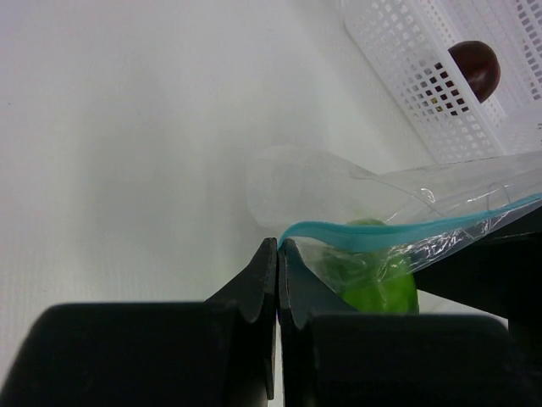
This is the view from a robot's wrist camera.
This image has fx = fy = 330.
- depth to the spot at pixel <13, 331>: 21.6 centimeters
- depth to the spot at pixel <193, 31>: 30.4 centimeters
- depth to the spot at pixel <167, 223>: 27.0 centimeters
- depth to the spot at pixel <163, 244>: 26.6 centimeters
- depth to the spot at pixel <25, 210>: 22.8 centimeters
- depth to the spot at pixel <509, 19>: 45.3 centimeters
